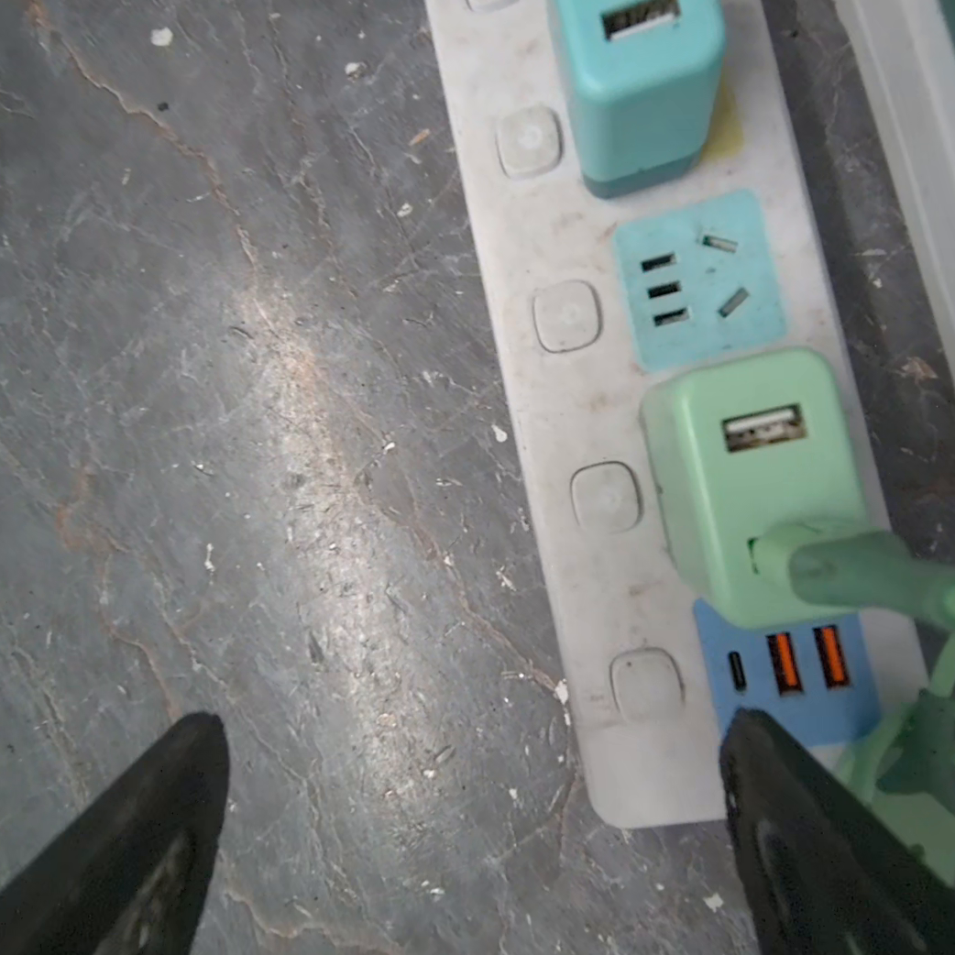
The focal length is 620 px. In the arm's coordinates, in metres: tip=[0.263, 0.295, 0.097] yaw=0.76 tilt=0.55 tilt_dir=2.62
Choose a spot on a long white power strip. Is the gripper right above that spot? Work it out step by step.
Long white power strip: pixel (542, 226)
Spot straight below the gripper: (531, 619)
Error right in the image: about 0.005 m
Error up in the image: about 0.098 m
Image right, in the arm's axes = (cos(yaw), sin(yaw)) = (cos(0.76), sin(0.76)) = (0.725, 0.689)
Image up, in the arm's axes = (-sin(yaw), cos(yaw)) = (-0.689, 0.725)
Move = error right * image right + error up * image up = 0.005 * (0.725, 0.689) + 0.098 * (-0.689, 0.725) = (-0.064, 0.074) m
Target = tip + move = (0.263, 0.295) + (-0.064, 0.074) = (0.199, 0.369) m
Distance to move = sqrt((-0.064)^2 + 0.074^2) = 0.098 m
Lined up (within 0.02 m)? 0.098 >= 0.02, so no
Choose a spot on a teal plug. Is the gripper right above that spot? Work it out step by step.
Teal plug: pixel (640, 38)
Spot straight below the gripper: (531, 619)
Error right in the image: about 0.025 m
Error up in the image: about 0.112 m
Image right, in the arm's axes = (cos(yaw), sin(yaw)) = (cos(0.76), sin(0.76)) = (0.725, 0.689)
Image up, in the arm's axes = (-sin(yaw), cos(yaw)) = (-0.689, 0.725)
Move = error right * image right + error up * image up = 0.025 * (0.725, 0.689) + 0.112 * (-0.689, 0.725) = (-0.059, 0.098) m
Target = tip + move = (0.263, 0.295) + (-0.059, 0.098) = (0.204, 0.393) m
Distance to move = sqrt((-0.059)^2 + 0.098^2) = 0.114 m
Lined up (within 0.02 m)? 0.114 >= 0.02, so no
